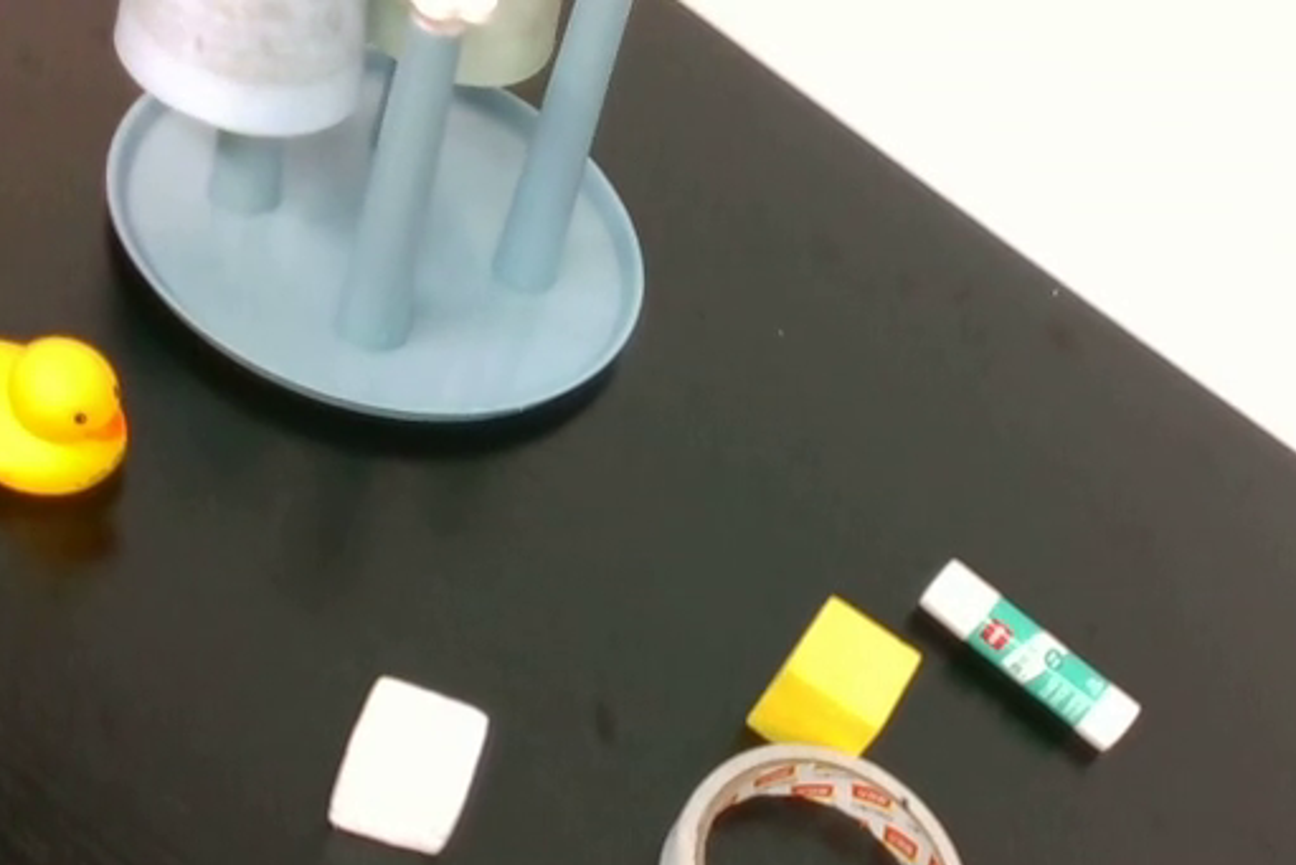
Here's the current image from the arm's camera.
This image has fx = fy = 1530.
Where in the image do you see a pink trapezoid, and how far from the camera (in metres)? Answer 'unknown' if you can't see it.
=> unknown
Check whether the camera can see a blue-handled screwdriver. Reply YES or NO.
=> NO
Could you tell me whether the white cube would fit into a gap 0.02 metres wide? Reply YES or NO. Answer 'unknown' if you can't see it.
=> NO
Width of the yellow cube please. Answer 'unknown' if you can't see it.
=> The yellow cube: about 0.037 metres.
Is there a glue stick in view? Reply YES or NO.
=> YES
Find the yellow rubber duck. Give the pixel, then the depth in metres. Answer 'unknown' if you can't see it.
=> [36, 414], 0.444 metres
